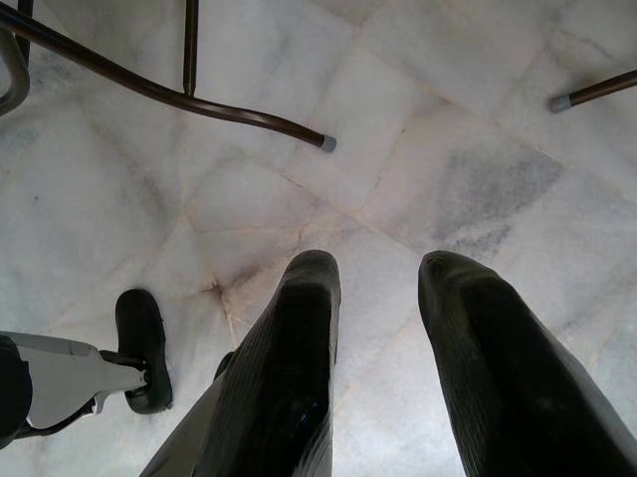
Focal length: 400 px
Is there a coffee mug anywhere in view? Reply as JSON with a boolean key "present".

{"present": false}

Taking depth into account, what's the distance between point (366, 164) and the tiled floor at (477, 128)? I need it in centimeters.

It comes to 19.5 centimetres.

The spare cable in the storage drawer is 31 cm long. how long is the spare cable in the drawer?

31 cm

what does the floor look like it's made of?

Marble or similar stone

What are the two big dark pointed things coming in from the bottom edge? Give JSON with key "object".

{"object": "gripper fingers"}

